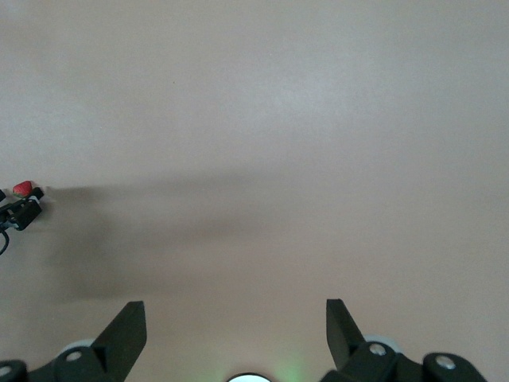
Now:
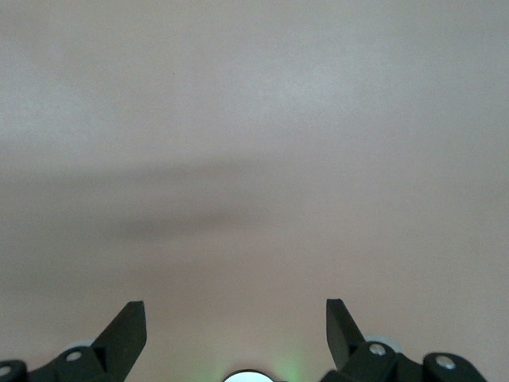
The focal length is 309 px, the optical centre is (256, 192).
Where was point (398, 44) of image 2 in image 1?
[389, 51]
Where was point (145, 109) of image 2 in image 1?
[146, 116]
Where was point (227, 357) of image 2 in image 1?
[228, 361]
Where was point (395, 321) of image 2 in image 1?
[394, 322]
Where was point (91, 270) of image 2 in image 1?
[93, 275]
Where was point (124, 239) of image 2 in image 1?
[126, 243]
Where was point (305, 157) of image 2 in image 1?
[302, 160]
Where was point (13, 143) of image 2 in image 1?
[20, 151]
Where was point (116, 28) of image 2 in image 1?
[118, 40]
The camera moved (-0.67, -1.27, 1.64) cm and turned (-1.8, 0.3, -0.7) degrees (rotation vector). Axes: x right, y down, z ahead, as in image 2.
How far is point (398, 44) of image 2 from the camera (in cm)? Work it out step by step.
In image 1: (389, 51)
Lens distortion: small
Without the rotation = (389, 51) rotated by (1.8, -0.3, 0.7) degrees = (391, 41)
Parallax in x = 391 - 398 = -7 px, too small to triangulate
Depth by eye ≈ 55.5 cm
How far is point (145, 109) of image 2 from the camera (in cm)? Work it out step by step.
In image 1: (146, 116)
Lens distortion: small
Without the rotation = (146, 116) rotated by (1.8, -0.3, 0.7) degrees = (144, 104)
Parallax in y = 104 - 109 = -5 px, too small to triangulate
Depth by eye ≈ 58.5 cm
